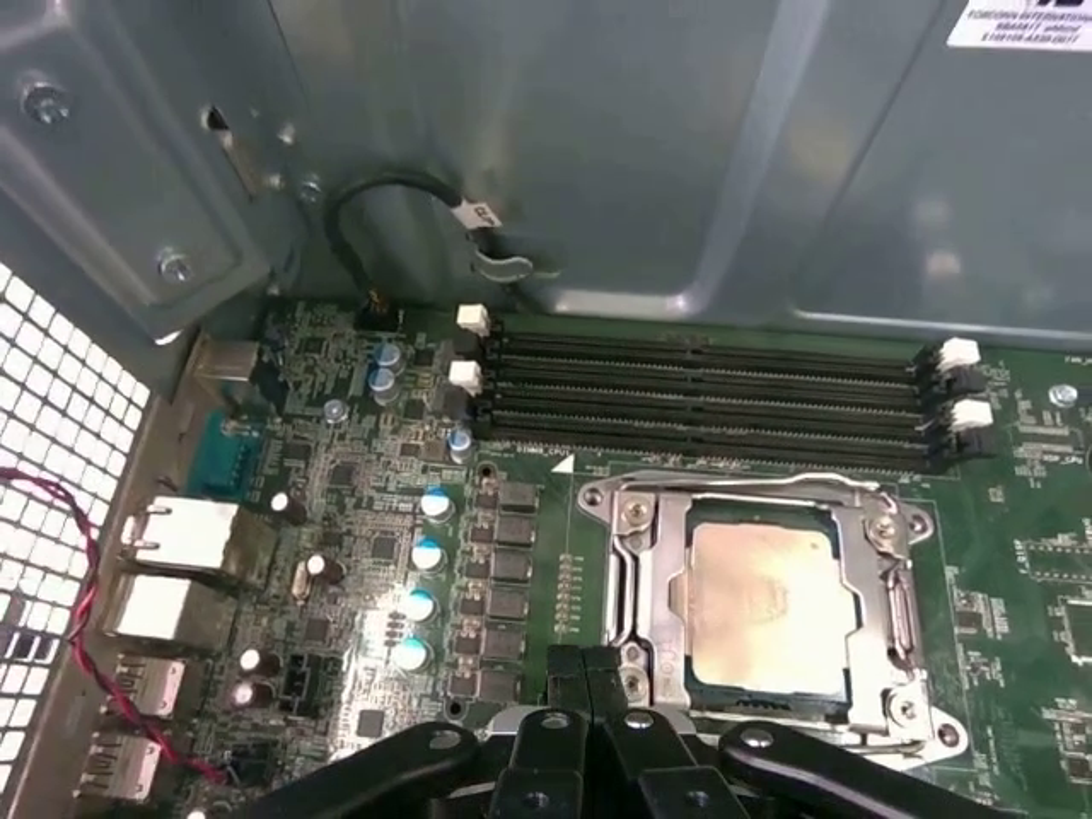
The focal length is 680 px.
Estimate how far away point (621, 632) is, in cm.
17.9
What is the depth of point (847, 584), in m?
0.18
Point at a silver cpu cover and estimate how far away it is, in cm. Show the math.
Pixel: (748, 615)
Edge pixels: (605, 618), (917, 621)
Apparent size = √((917 - 605)² + (621 - 618)²) = 312 px
Actual size ≈ 8.3 cm
Depth = focal length × actual size / apparent size = 680 × 8.3 / 312 = 18.1 cm
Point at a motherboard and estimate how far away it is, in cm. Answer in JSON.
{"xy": [441, 553], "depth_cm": 18.5}
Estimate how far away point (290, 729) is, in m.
0.17
